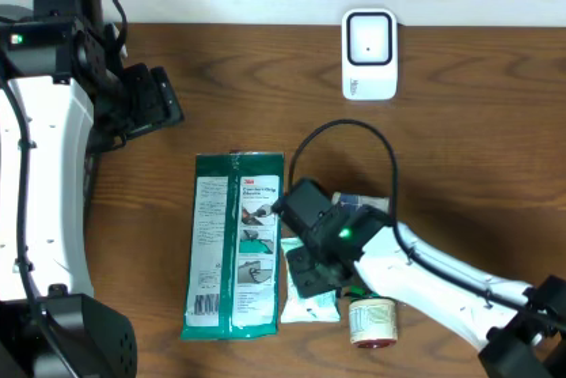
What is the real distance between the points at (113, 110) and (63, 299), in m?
0.262
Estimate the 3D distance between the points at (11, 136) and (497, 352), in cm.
40.6
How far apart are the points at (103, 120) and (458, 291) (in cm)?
39.5
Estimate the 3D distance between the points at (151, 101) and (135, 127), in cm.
3.3
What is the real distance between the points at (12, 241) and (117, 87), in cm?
23.4
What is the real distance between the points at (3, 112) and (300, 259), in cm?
40.1
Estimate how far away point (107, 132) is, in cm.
67.9
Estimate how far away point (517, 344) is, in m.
0.466
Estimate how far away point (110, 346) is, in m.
0.480
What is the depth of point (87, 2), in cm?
58.5
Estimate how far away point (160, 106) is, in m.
0.677
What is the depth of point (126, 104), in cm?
64.8
